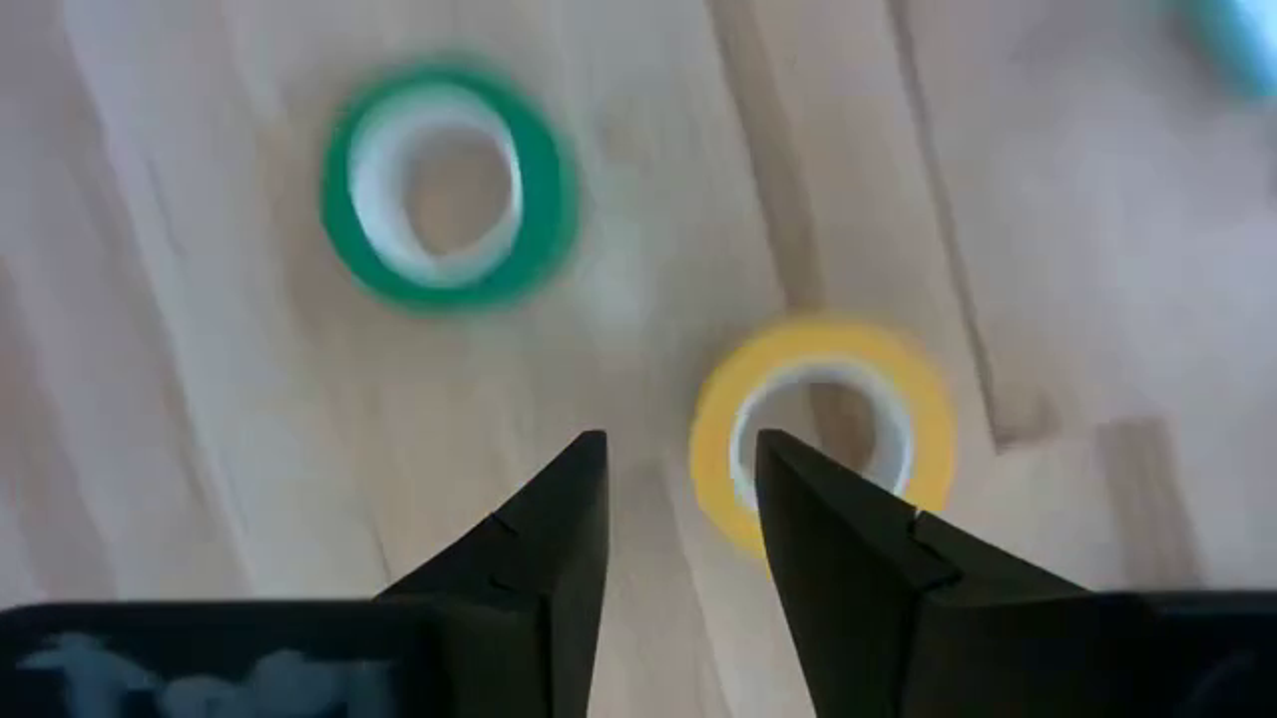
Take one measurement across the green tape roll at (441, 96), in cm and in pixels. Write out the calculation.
Physical size: about 6.0 cm
Opposite edges: (448, 62), (448, 308)
Size in the image = 308 - 62 = 246 px
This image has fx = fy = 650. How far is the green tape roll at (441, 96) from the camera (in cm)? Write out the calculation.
Depth = focal length * physical size / size in the image = 650 * 6.0 / 246 = 15.9 cm
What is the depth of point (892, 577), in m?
0.06
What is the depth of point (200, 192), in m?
0.19
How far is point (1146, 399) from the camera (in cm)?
16.6
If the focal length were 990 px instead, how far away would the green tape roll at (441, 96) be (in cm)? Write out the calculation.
Depth = focal length * physical size / size in the image = 990 * 6.0 / 246 = 24.1 cm
